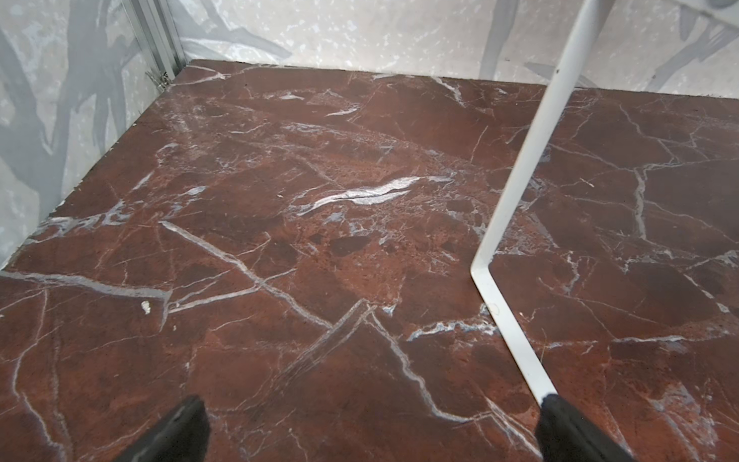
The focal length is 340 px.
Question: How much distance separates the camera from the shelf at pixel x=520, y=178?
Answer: Roughly 16.0cm.

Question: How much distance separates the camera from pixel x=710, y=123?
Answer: Roughly 33.6cm.

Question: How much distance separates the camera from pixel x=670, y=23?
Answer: Roughly 36.3cm.

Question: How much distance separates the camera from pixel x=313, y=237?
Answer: Roughly 23.1cm.

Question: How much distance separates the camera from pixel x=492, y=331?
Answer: Roughly 19.3cm.

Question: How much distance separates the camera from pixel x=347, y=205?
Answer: Roughly 25.1cm.

